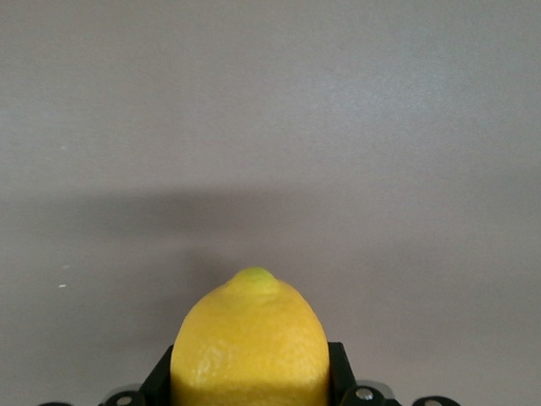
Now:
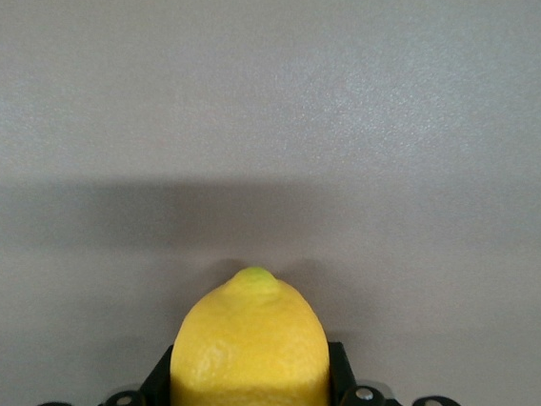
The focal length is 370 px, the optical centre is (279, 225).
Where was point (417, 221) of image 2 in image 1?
[346, 211]
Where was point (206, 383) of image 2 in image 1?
moved
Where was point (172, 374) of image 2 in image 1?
on the gripper
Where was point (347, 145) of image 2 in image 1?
[296, 165]
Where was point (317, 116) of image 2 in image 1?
[276, 148]
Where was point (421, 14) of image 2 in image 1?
[338, 81]
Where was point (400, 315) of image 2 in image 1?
[340, 274]
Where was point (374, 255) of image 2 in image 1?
[320, 235]
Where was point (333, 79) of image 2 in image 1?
[285, 124]
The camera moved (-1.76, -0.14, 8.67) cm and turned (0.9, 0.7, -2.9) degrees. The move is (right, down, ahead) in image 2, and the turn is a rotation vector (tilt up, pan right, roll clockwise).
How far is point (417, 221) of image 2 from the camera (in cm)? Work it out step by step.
In image 1: (346, 211)
Lens distortion: small
Corrected for the turn = (346, 211) rotated by (-0.9, -0.7, 2.9) degrees = (342, 220)
Parallax in x = 342 − 417 = -75 px
Pixels from centre = 342 − 279 = 63 px
Depth = (focal length × move right − pixels from centre × move ahead) / parallax = (370 × (-1.76) − 63 × 8.67) / (-75) = (-651.2 − 546.21) / (-75) = -1197.41 / (-75) = 16.0 cm
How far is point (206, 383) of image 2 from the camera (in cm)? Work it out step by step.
In image 1: it moved, so can't triangulate
Estimated depth ≈ 11.4 cm
